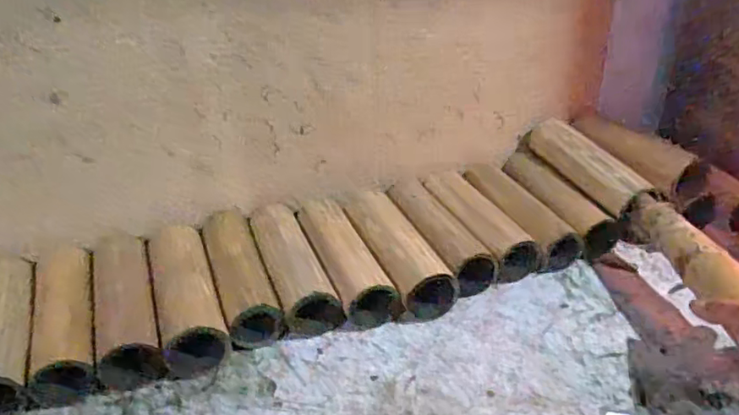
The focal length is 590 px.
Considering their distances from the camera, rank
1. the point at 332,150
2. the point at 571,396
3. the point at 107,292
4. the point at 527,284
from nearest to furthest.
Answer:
the point at 571,396
the point at 107,292
the point at 527,284
the point at 332,150

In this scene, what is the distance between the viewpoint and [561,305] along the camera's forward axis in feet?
1.94

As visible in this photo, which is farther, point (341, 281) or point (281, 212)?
point (281, 212)

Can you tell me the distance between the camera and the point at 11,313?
524 millimetres

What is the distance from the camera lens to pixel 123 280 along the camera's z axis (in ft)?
1.91

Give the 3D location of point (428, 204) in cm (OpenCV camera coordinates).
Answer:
(6.8, -0.4, 68.0)

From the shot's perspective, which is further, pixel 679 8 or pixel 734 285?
pixel 679 8

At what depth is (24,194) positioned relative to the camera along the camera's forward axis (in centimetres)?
59.0

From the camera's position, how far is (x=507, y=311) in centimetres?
58.7

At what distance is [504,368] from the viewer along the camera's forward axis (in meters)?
0.53

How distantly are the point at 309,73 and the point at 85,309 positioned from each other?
329 millimetres

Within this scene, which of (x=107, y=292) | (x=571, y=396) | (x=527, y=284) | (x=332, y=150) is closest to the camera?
(x=571, y=396)

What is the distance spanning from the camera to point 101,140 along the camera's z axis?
60.5 centimetres

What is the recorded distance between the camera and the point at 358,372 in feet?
1.73

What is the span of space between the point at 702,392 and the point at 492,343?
0.18 meters

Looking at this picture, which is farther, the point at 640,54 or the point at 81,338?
the point at 640,54

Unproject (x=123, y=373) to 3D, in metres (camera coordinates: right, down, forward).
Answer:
(-0.216, 0.145, 0.514)

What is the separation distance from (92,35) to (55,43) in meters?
0.03

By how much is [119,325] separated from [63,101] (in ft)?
0.75

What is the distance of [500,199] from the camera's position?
0.69m

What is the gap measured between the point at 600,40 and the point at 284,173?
43.9cm

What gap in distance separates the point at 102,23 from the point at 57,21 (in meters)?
0.04

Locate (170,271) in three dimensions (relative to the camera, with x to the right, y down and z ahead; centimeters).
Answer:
(-20.0, 6.5, 59.0)
